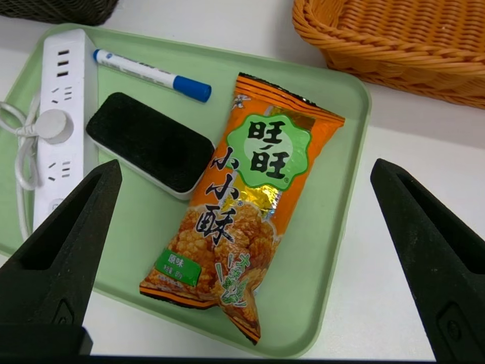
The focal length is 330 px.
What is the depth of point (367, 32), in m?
0.330
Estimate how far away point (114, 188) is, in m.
0.114
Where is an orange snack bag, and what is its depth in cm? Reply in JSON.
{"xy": [234, 217], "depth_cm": 24.6}
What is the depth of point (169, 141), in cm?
29.5
